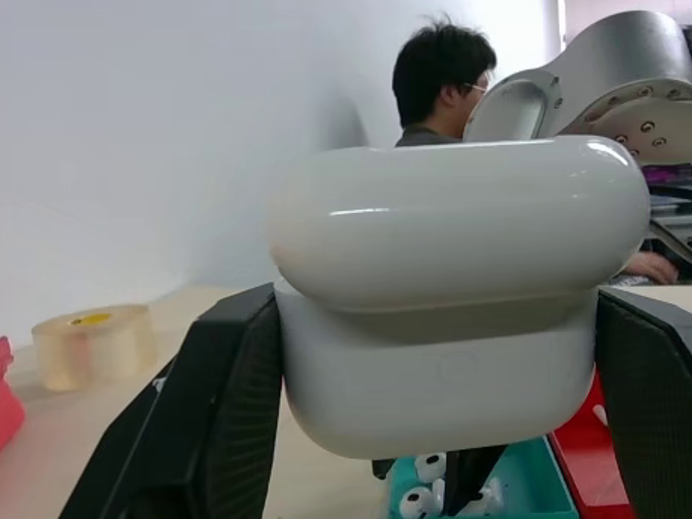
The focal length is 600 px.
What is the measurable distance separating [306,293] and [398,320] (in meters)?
0.015

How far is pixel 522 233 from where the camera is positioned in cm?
7.7

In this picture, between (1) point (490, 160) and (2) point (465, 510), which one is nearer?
(1) point (490, 160)

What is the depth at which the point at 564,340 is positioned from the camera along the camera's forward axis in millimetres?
89

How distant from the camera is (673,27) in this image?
233 mm

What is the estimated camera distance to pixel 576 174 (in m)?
0.077

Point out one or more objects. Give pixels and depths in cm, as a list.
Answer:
- white case (443, 296): 8.1 cm

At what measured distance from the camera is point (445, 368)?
0.089 m

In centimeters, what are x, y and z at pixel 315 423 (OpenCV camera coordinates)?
(-0.5, 2.5, 9.2)

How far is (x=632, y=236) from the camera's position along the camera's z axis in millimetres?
78

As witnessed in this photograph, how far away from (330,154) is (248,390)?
33 mm

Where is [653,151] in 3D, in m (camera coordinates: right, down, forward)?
(0.131, -0.046, 0.245)

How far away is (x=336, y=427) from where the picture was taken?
9.0 cm

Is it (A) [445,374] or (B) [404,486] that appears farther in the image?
(B) [404,486]

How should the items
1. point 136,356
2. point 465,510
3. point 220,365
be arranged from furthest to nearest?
point 136,356
point 465,510
point 220,365

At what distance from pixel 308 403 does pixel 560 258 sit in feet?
0.143

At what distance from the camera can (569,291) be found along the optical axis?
0.084 meters
